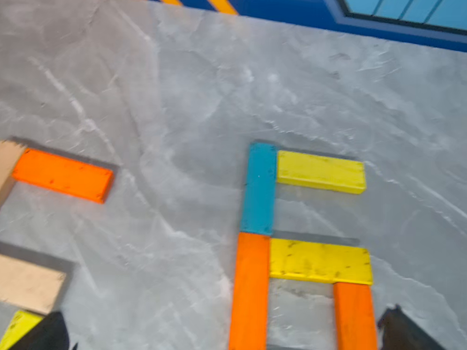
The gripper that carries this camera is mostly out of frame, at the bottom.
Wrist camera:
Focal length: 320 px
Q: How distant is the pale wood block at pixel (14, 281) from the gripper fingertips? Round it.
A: Around 0.24 m
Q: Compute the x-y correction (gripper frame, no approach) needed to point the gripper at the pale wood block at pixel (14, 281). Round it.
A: Left by 0.17 m, down by 0.12 m
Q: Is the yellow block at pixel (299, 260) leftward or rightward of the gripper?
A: Right
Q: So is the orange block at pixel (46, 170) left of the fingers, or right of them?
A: Left
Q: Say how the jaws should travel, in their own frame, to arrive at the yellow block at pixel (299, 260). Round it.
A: Right by 0.06 m, down by 0.12 m, forward by 0.15 m
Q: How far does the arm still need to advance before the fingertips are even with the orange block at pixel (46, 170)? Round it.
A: Around 0.20 m
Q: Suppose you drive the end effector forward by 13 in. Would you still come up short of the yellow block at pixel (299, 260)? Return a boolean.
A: False
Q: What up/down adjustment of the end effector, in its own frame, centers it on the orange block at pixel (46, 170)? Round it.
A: Down by 0.06 m
